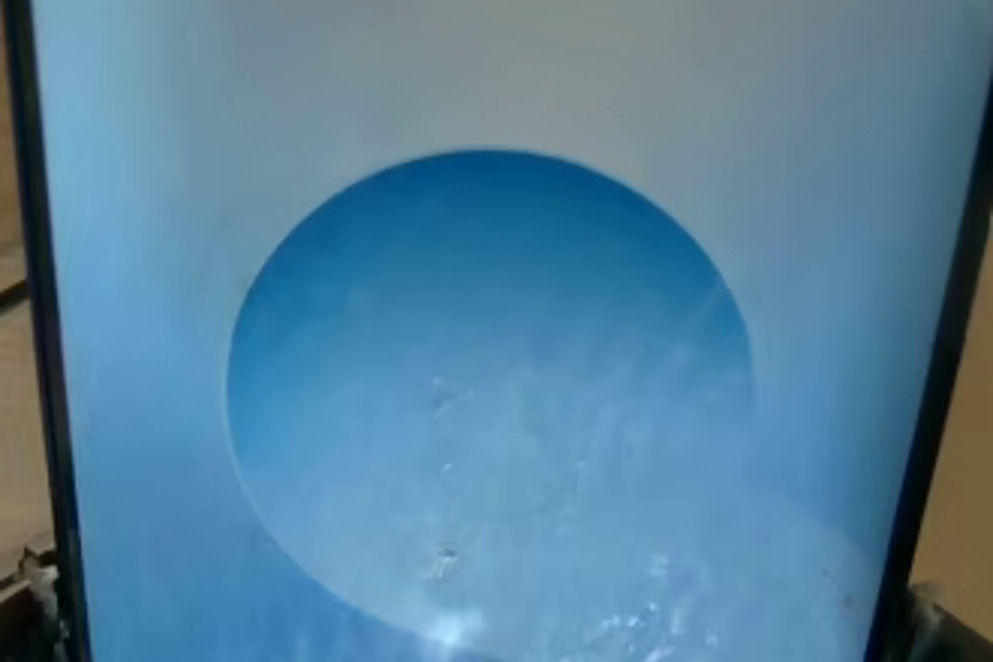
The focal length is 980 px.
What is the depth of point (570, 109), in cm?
7.1
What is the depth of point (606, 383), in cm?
7.9
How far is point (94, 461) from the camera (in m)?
0.080
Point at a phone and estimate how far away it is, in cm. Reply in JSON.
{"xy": [519, 49], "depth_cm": 7.0}
